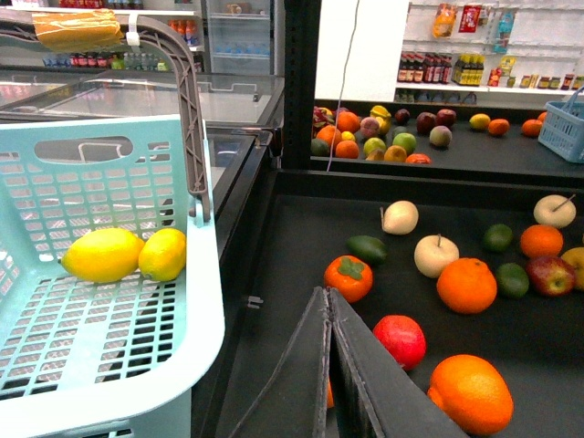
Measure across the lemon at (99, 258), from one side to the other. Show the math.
Physical span ≈ 6.4 cm
Opposite edges: (93, 281), (109, 228)
Apparent span = √((109 − 93)² + (281 − 228)²) = 55 px
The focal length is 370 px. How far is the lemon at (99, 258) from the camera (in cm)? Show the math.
Distance = focal length × physical span / apparent span = 370 × 6.4 / 55 = 43.1 cm
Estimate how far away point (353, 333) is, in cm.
7.9
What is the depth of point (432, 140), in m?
1.359
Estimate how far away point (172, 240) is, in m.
0.444
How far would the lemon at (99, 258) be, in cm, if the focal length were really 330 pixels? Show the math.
Distance = focal length × physical span / apparent span = 330 × 6.4 / 55 = 38.4 cm
